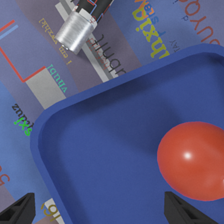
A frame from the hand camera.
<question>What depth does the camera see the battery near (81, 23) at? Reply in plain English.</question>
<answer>Roughly 13.4 centimetres.</answer>
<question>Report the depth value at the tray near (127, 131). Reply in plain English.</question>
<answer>Looks like 16.7 centimetres.</answer>
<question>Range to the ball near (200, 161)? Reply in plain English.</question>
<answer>It's 11.9 centimetres away.</answer>
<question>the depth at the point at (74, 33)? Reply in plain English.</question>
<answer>It's 13.4 centimetres away.</answer>
